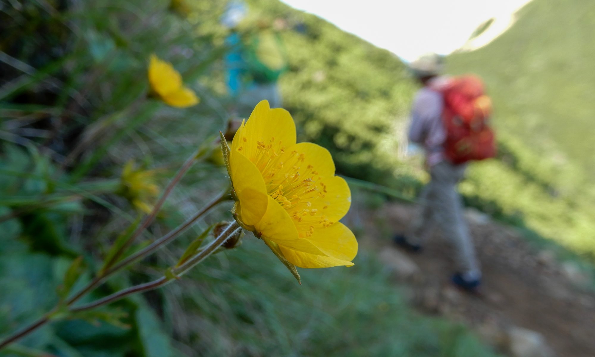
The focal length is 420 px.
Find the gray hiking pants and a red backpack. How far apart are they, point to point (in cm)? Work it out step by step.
Gray hiking pants: at (444, 214), depth ≈ 306.6 cm
Red backpack: at (467, 120), depth ≈ 283.2 cm
Difference in the image plane ≈ 65.5 cm
Depth difference = 306.6 - 283.2 = 23.4 cm
Total distance = sqrt(difference in the image plane^2 + depth difference^2) = sqrt(65.5^2 + 23.4^2) = 69.6 cm
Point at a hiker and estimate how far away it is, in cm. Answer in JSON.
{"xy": [447, 159], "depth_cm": 294.7}
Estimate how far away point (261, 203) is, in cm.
60.0
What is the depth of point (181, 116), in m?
1.73
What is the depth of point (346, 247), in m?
0.68
